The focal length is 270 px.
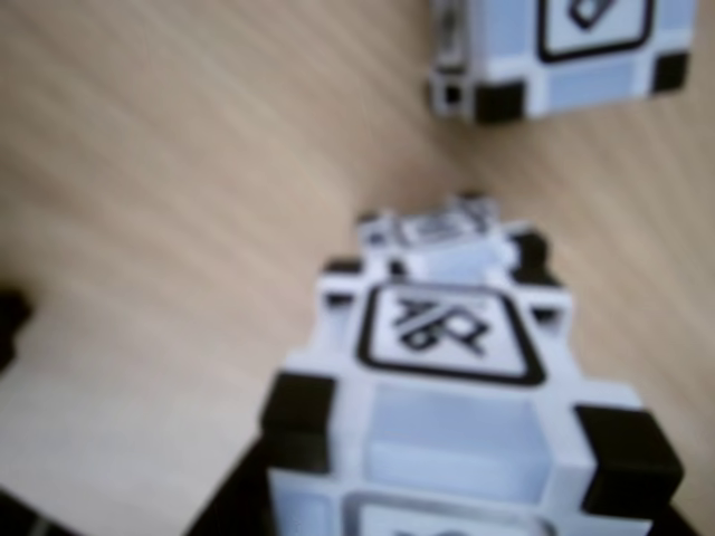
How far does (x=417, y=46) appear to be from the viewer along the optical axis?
11.3 cm

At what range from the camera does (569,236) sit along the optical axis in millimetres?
135

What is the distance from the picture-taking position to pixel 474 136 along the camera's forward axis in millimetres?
123

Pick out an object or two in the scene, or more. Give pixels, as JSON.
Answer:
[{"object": "held cube", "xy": [447, 391]}]

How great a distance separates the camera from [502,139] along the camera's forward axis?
0.400ft
